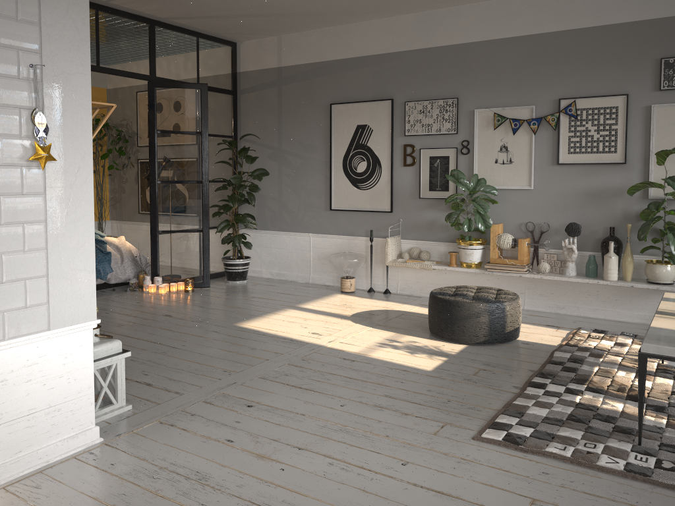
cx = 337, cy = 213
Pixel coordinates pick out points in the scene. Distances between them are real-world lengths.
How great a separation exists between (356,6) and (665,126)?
307 centimetres

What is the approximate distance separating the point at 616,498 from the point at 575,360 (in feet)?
5.77

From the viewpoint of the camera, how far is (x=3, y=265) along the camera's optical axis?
94.0 inches

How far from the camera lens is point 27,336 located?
2.48 metres

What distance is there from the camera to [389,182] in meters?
6.38

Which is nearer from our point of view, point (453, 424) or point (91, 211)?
point (91, 211)

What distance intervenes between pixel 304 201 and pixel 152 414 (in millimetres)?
4148

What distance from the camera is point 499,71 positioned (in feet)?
18.7

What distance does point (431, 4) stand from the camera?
19.2ft

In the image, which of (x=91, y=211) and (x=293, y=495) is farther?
(x=91, y=211)

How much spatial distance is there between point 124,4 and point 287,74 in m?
2.01

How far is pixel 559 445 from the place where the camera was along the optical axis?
2709 mm

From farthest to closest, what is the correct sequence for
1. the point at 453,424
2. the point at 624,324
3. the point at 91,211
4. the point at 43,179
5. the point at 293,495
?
the point at 624,324 > the point at 453,424 > the point at 91,211 > the point at 43,179 > the point at 293,495

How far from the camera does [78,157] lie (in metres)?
2.65

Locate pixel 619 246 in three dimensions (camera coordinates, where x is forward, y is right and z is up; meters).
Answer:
(5.05, 2.45, -0.29)

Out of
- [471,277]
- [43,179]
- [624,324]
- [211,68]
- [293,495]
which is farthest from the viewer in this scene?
[211,68]

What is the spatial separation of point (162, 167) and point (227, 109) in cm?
135

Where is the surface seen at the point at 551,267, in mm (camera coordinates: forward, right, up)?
(5436, 1994, -504)

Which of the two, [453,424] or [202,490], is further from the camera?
[453,424]

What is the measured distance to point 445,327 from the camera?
14.7 ft

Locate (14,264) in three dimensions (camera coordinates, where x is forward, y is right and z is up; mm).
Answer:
(2418, -1341, -213)

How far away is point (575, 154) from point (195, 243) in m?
4.09

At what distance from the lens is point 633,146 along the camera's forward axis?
16.7 feet
